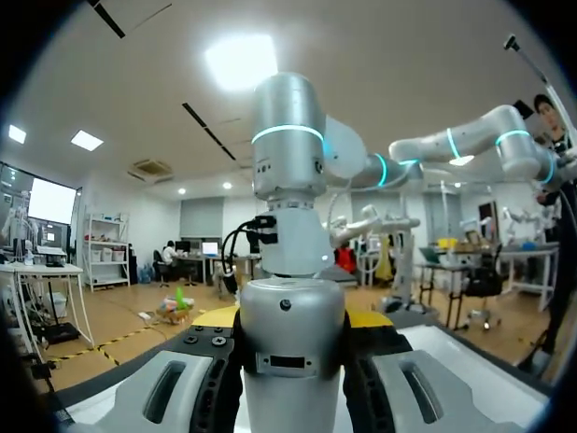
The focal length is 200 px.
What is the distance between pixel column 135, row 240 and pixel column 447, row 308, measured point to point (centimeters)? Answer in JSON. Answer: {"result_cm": 648.5}
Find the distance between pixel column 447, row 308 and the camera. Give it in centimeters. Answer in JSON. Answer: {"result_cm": 181.4}
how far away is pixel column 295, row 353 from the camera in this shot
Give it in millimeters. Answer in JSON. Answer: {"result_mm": 71}
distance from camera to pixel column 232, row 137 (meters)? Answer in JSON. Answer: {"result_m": 2.798}
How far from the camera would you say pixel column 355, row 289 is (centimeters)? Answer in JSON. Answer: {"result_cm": 387.2}
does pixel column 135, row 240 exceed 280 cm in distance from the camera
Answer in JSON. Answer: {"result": true}
